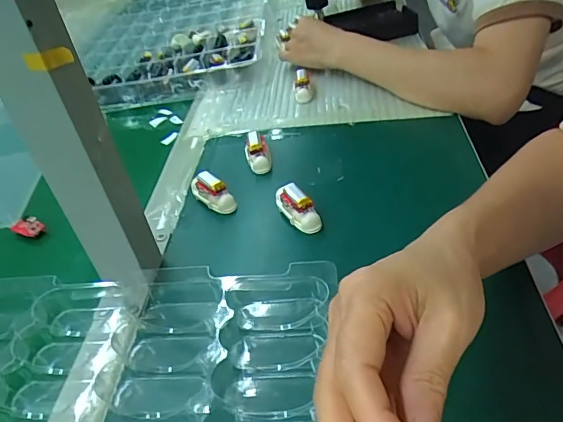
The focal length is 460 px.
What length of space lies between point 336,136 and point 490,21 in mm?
200

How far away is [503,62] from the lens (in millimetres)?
466

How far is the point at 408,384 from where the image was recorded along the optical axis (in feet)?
0.615

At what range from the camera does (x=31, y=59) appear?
0.259m

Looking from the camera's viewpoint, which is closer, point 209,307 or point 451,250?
point 451,250

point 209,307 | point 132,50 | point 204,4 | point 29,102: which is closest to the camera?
point 29,102

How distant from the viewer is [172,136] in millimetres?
583

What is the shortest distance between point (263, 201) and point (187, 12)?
572 millimetres

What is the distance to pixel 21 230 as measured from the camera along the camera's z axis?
0.469 m

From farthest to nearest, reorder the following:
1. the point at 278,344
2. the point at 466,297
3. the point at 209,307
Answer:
the point at 209,307, the point at 278,344, the point at 466,297

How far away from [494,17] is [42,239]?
52.5 cm

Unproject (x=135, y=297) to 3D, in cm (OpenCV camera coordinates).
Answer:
(-11.9, 7.1, 37.3)

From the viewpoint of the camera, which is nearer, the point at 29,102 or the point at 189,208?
the point at 29,102

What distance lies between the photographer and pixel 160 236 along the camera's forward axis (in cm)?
42.9

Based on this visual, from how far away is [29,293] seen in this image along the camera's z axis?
37.8 centimetres

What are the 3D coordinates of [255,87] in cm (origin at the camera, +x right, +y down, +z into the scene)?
(-3.7, -17.7, 65.5)

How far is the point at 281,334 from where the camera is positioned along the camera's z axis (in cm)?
32.4

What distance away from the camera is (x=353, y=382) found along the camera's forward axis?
17.5 centimetres

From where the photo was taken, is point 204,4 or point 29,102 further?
point 204,4

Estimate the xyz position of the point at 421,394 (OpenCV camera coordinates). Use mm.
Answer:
(56, 74, 185)

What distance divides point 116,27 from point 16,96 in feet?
2.174

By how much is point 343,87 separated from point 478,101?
0.592 feet

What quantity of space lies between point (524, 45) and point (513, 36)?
0.046ft
